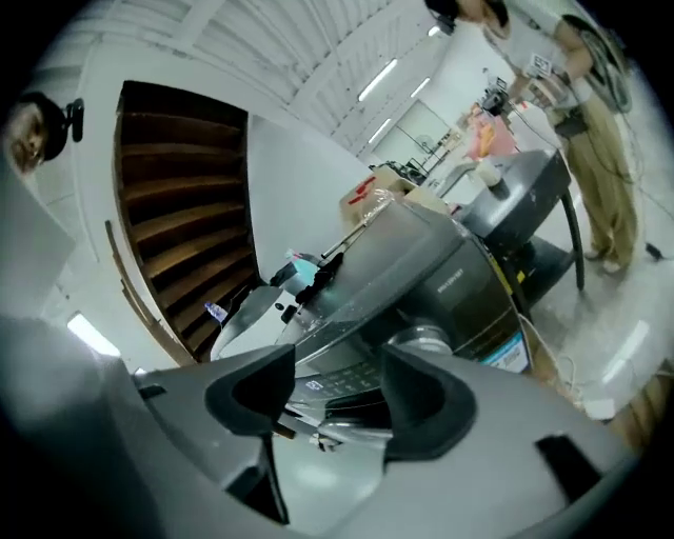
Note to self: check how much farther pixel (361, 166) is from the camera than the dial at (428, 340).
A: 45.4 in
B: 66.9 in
B: 66.9 in
